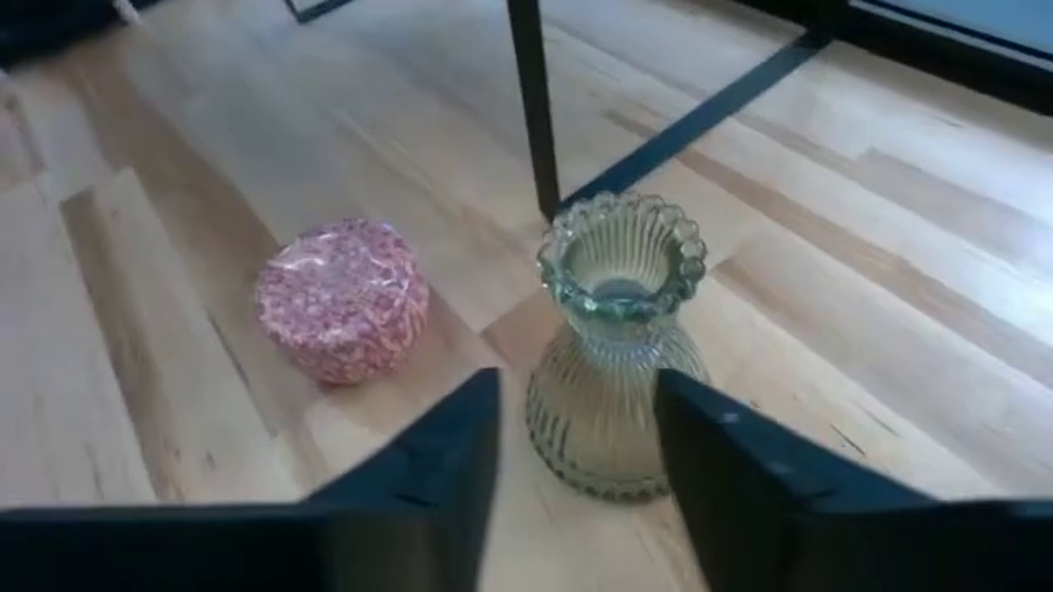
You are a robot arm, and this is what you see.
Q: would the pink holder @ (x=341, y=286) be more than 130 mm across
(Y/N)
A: N
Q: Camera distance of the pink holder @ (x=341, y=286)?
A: 0.197 m
